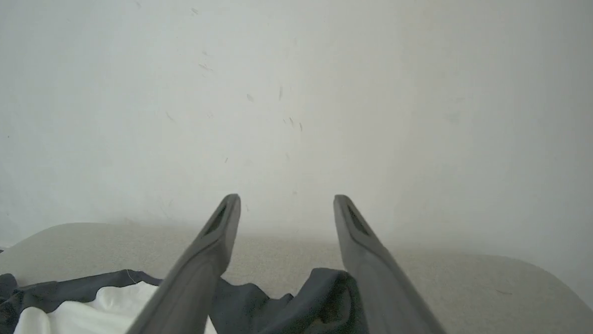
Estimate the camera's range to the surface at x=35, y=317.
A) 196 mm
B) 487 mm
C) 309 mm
C)
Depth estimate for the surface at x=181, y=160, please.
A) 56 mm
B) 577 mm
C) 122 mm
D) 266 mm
B)
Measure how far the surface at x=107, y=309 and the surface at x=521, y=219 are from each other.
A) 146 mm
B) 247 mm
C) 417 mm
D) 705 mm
D)
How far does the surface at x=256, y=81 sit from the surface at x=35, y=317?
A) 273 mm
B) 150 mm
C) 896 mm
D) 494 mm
D)
